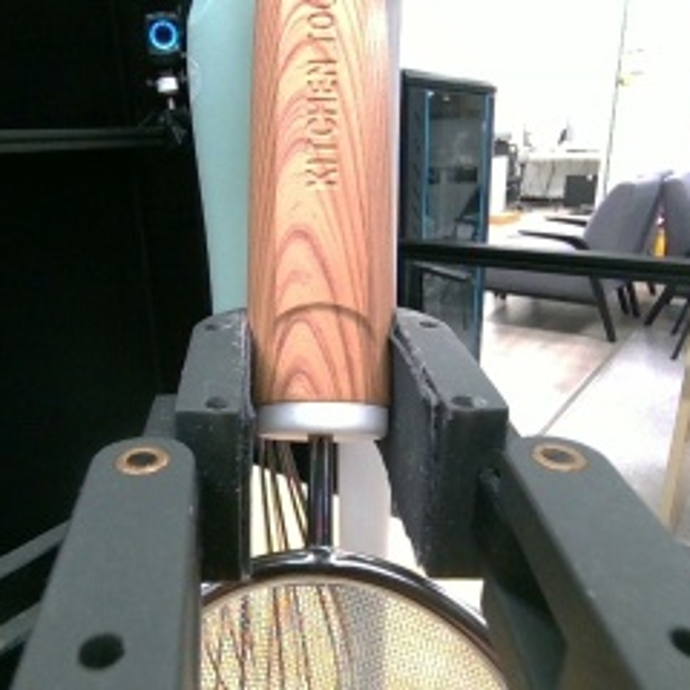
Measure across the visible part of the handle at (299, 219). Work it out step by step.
Real size: about 2.5 cm
Edges: (248, 218), (392, 221)
Size in pixels = sqrt((392 - 248)^2 + (221 - 218)^2) = 144 px
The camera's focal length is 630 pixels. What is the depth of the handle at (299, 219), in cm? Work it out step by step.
Depth = focal length * real size / size in pixels = 630 * 2.5 / 144 = 10.9 cm
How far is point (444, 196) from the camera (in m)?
1.705
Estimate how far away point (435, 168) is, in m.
1.610
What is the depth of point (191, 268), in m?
1.408
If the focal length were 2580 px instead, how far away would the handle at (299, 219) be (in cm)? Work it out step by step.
Depth = focal length * real size / size in pixels = 2580 * 2.5 / 144 = 44.8 cm
